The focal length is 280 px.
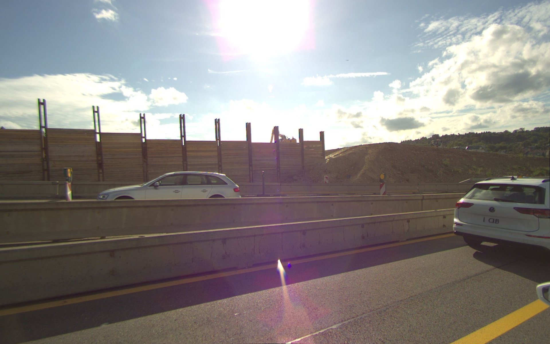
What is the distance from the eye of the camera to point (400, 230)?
6.52m

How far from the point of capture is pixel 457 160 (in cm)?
3919

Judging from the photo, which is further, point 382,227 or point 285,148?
point 285,148

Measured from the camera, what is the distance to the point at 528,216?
4.51 metres

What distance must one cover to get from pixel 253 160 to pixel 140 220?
2114 centimetres

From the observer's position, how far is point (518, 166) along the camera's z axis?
162 ft

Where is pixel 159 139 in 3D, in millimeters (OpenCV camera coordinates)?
(-9564, -2669, 22871)

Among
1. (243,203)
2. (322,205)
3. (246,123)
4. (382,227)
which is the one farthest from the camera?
(246,123)

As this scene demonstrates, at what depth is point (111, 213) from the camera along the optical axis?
619cm

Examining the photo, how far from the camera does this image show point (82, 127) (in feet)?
66.1

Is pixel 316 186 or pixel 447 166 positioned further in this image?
pixel 447 166

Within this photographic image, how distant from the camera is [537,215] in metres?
4.40

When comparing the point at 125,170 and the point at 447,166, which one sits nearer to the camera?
the point at 125,170

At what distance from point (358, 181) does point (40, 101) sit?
2450cm

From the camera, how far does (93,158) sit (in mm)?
20567

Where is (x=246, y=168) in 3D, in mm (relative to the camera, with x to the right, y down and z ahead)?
(-2902, -476, 27082)

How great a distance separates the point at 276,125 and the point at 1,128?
67.7 feet

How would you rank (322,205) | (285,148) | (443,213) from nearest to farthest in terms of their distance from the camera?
(443,213)
(322,205)
(285,148)

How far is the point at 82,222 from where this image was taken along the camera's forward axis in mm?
6002

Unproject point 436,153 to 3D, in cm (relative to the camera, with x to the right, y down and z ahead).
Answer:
(2150, -265, 3805)

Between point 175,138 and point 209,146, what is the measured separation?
9.78 ft

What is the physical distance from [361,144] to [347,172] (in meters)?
9.11

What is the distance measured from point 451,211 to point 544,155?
8430cm
